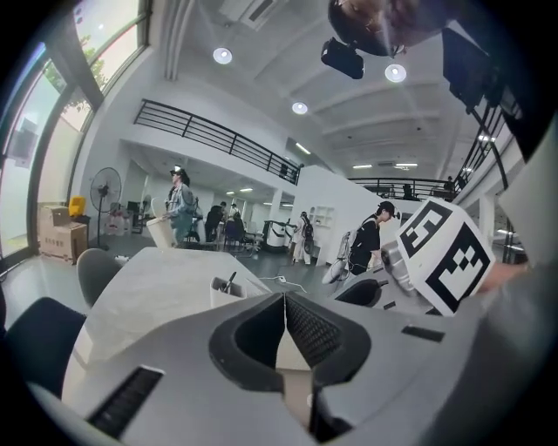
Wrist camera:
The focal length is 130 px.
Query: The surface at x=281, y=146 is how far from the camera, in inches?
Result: Around 179.7 in.
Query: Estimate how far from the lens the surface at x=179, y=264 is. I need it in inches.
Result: I'd estimate 24.1 in.
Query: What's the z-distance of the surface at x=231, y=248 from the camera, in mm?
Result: Around 3504 mm.
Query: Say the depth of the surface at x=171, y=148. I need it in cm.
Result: That's 240.3 cm.
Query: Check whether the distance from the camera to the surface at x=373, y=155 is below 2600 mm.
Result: Nope.
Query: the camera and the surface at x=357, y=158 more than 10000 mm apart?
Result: Nope.
